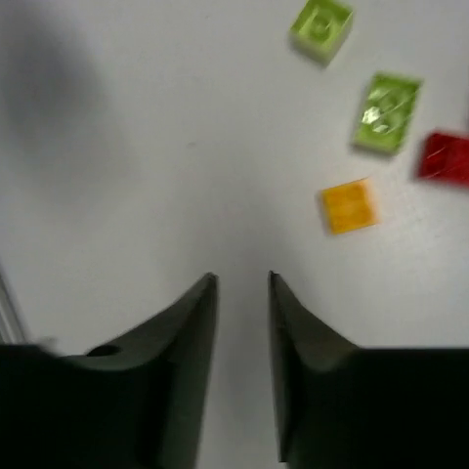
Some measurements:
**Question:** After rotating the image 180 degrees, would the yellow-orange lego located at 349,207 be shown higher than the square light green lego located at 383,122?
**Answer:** Yes

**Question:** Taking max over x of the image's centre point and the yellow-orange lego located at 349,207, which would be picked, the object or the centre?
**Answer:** The object

